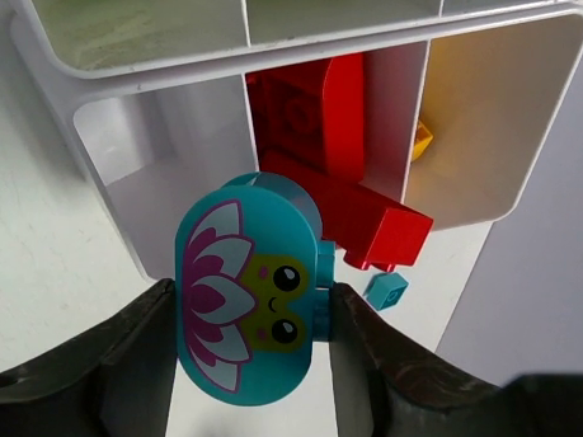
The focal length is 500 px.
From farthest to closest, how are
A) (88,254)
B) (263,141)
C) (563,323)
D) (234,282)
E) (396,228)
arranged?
(563,323)
(88,254)
(263,141)
(396,228)
(234,282)

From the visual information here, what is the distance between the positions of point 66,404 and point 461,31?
0.140 m

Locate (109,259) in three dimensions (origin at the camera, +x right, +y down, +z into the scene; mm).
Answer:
(-104, 24, 280)

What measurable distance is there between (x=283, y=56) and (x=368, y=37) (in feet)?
0.082

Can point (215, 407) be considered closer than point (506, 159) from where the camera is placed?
No

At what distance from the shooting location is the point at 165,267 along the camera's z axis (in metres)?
0.206

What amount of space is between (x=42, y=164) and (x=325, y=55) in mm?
147

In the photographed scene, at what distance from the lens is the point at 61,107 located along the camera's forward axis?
5.54 inches

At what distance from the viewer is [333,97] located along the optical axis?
0.164 metres

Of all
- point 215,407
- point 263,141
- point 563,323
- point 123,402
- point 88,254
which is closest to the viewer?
point 123,402

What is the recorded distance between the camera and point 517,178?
206 mm

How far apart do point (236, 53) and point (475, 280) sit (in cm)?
64.1

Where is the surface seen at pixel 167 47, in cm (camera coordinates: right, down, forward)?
(-3.5, -4.8, 14.0)

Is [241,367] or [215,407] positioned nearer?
[241,367]

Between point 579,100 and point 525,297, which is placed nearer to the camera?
point 579,100

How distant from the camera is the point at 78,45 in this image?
144 mm

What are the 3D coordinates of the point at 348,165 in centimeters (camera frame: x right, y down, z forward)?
(2.1, -1.9, 18.5)

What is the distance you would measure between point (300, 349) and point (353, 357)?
0.156ft

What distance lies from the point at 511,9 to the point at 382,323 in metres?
0.103

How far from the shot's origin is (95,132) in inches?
8.83

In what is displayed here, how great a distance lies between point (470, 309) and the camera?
740 mm

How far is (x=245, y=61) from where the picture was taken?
139 mm

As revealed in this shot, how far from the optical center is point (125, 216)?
0.226m
